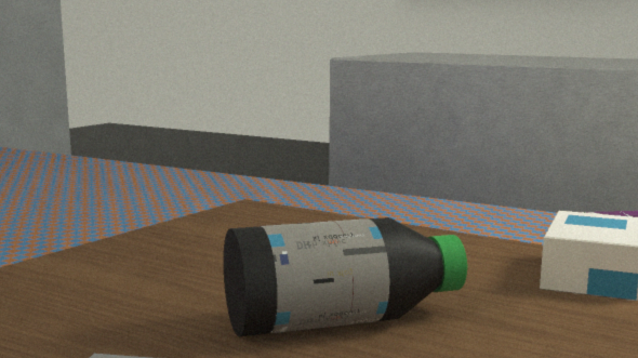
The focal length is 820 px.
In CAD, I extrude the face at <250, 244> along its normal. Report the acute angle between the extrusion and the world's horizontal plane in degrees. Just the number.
58

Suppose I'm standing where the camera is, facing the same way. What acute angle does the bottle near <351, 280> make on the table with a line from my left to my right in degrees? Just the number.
18

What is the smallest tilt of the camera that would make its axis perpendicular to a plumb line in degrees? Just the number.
11

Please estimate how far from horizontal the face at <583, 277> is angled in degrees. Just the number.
90

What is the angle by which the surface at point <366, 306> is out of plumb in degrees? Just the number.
24

